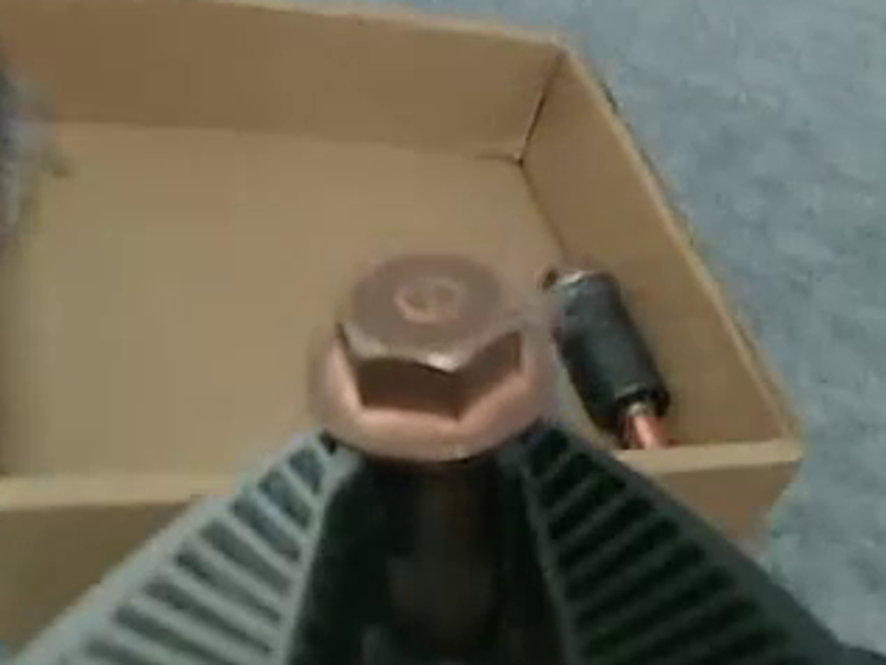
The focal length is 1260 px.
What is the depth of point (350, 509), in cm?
11.1
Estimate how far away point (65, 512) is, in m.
0.182
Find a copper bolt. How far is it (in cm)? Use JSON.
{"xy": [431, 356], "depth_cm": 10.9}
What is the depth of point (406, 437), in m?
0.111
